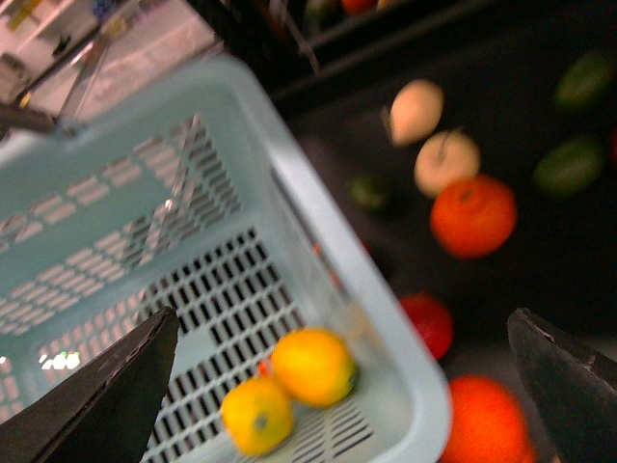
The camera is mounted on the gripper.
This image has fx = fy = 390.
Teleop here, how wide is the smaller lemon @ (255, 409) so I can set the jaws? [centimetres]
5.4 centimeters.
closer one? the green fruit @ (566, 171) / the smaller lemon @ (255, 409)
The smaller lemon.
